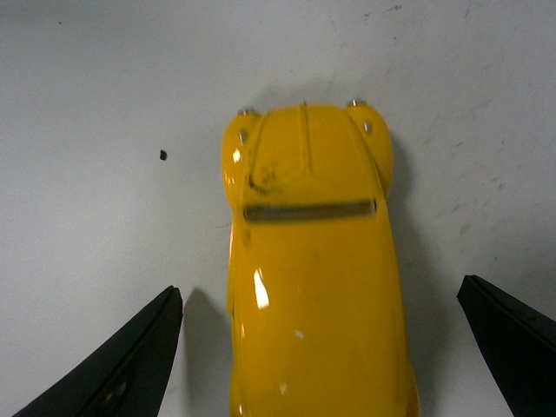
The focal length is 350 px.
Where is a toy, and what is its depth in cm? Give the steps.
Position in the image: (313, 252)
Opposite edges: (229, 263), (396, 258)
Apparent size = √((396 − 229)² + (263 − 258)²) = 167 px
Actual size ≈ 4.2 cm
Depth = focal length × actual size / apparent size = 350 × 4.2 / 167 = 8.8 cm
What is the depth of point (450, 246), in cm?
10.5
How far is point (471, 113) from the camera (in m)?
0.114
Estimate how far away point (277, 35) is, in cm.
11.9
